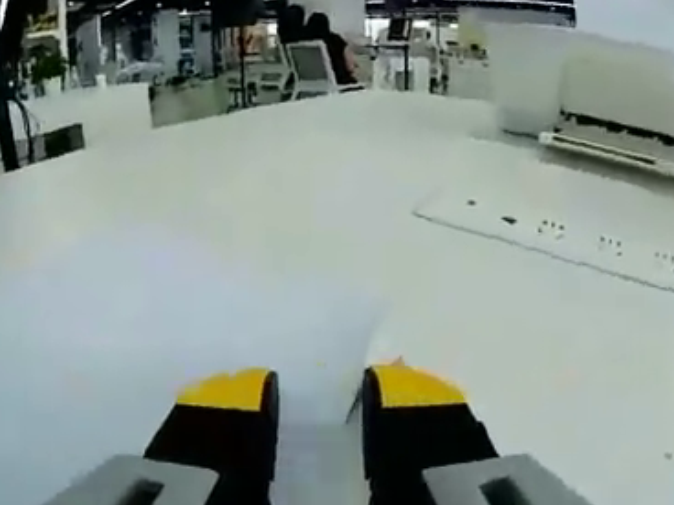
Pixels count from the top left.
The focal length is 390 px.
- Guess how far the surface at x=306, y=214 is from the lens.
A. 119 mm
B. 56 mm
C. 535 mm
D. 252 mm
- D. 252 mm
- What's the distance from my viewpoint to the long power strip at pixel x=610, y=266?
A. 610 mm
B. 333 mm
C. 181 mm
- C. 181 mm
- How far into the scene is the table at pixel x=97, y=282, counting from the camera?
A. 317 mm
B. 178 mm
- B. 178 mm
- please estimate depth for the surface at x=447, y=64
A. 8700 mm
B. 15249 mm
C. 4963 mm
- C. 4963 mm
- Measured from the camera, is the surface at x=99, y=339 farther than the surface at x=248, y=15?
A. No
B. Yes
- A. No
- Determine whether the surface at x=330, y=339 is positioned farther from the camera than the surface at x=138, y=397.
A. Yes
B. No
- A. Yes
